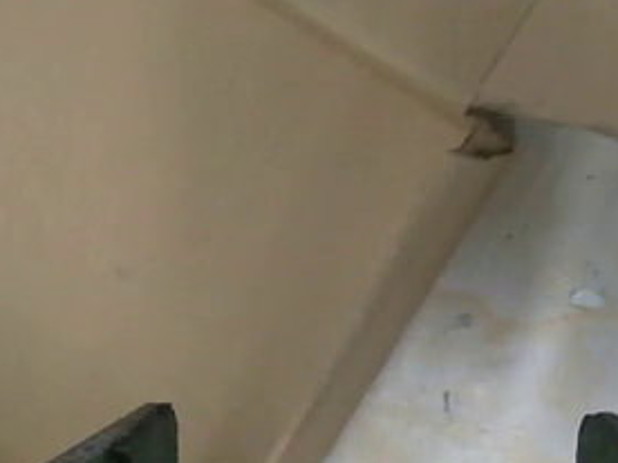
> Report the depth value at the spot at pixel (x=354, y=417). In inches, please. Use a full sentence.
From where the picture was taken, the spot at pixel (x=354, y=417) is about 9.7 inches away.
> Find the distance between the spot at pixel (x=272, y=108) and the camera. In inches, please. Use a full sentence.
From the lens, the spot at pixel (x=272, y=108) is about 9.7 inches away.
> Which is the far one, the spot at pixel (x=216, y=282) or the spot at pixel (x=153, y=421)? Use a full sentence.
In terms of distance to the camera, between the spot at pixel (x=216, y=282) and the spot at pixel (x=153, y=421) the larger belongs to the spot at pixel (x=216, y=282).
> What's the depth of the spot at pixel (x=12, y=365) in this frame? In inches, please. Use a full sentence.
The distance from the camera to the spot at pixel (x=12, y=365) is 11.3 inches.
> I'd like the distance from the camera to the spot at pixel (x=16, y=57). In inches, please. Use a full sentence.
From the viewpoint of this photo, the spot at pixel (x=16, y=57) is 10.8 inches away.
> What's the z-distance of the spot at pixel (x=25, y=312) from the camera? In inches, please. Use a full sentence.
Along the camera's viewing axis, the spot at pixel (x=25, y=312) is 11.1 inches out.
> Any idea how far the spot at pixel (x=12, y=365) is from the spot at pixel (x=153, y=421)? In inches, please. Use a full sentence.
The vector from the spot at pixel (x=12, y=365) to the spot at pixel (x=153, y=421) has a length of 6.5 inches.
